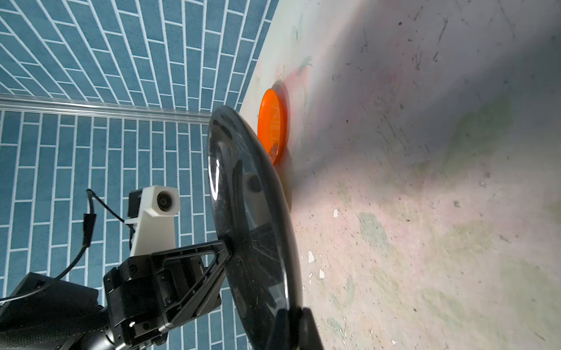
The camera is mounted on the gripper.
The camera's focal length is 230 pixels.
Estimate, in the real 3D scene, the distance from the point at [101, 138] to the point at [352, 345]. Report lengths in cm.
88.7 cm
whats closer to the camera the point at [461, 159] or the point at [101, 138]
The point at [461, 159]
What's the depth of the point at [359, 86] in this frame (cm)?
24.7 cm
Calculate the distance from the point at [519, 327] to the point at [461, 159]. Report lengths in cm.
9.8 cm
